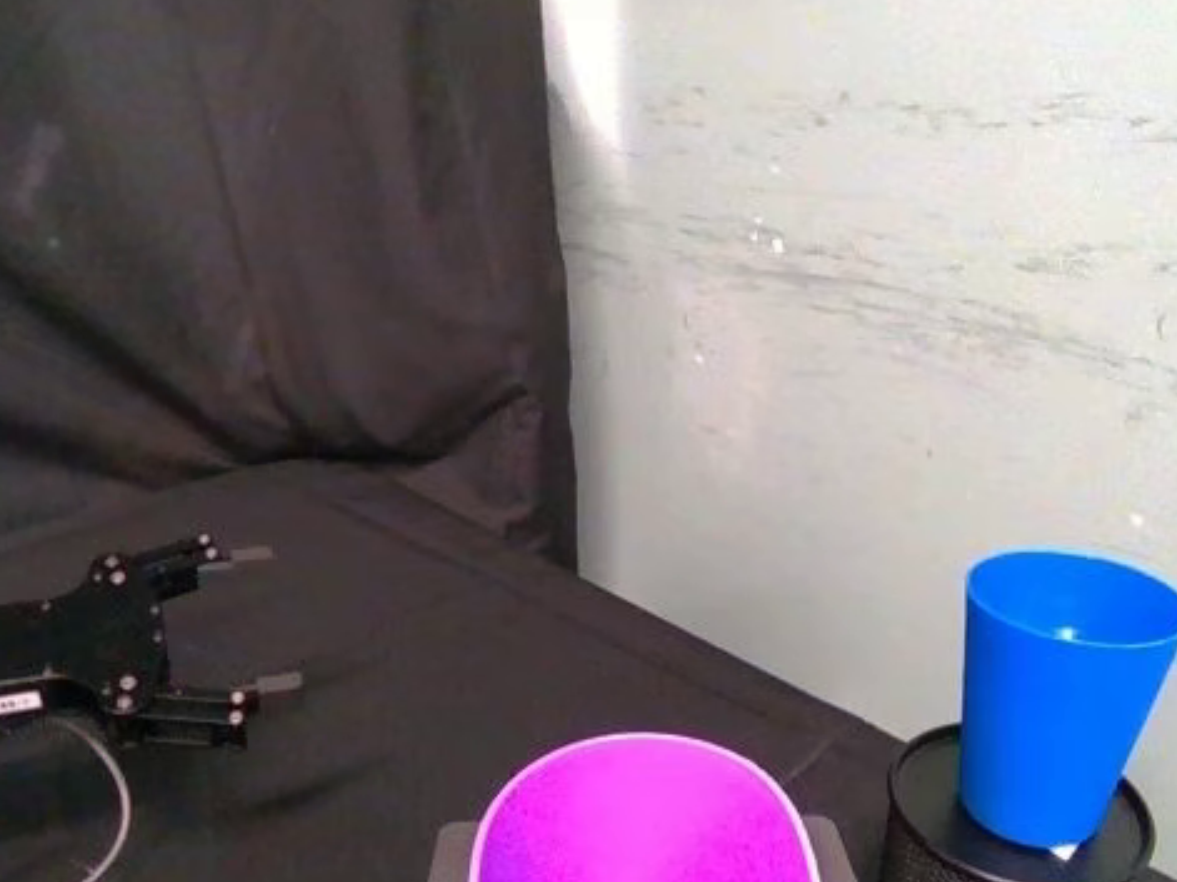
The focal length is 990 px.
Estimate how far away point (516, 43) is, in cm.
78.9
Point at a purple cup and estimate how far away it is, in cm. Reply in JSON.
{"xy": [643, 878], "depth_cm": 17.1}
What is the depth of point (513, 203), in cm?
81.2
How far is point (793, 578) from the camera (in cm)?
90.9
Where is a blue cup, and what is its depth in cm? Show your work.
Location: (1043, 600)
Edge pixels: (1067, 842), (1081, 555)
Size in pixels = sqrt((1081 - 1067)^2 + (842 - 555)^2) = 287 px
Physical size ≈ 9.3 cm
Depth = focal length * physical size / size in pixels = 990 * 9.3 / 287 = 32.1 cm
